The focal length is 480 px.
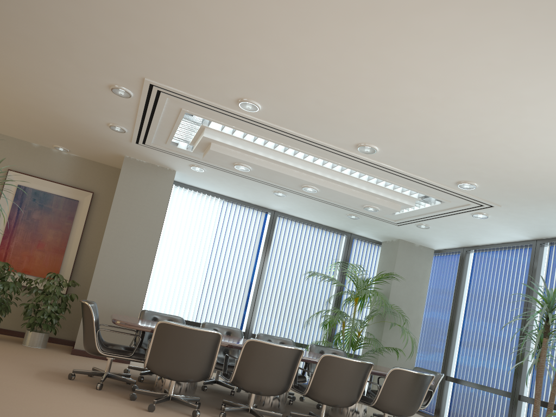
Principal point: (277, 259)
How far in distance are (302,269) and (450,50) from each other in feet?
20.1

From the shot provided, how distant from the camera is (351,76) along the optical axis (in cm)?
374

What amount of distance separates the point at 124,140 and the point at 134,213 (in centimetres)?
118

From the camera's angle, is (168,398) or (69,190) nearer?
(168,398)

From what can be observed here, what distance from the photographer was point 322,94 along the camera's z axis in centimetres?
412

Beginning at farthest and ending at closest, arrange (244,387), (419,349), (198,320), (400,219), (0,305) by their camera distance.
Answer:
1. (419,349)
2. (198,320)
3. (400,219)
4. (0,305)
5. (244,387)

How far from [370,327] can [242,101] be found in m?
5.74

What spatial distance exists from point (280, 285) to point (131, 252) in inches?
112

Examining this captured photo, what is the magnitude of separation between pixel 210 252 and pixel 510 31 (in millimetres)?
6249

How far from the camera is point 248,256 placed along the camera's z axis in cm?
865

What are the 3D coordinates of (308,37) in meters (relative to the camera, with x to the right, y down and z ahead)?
(0.22, -1.56, 3.37)

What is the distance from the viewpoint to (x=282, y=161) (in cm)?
577

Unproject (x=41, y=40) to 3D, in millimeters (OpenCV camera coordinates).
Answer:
(-2094, -1934, 4240)

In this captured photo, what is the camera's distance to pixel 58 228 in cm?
771

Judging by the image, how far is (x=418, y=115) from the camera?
4129 mm

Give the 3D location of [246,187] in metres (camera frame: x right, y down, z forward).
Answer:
(-0.50, -1.14, 7.61)

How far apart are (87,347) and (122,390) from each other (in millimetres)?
597

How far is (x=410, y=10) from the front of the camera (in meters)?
2.88

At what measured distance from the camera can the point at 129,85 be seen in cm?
477

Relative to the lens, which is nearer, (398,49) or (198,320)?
(398,49)

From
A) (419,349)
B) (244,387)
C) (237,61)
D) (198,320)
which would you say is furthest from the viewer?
(419,349)

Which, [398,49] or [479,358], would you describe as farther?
[479,358]

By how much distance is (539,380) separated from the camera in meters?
5.56
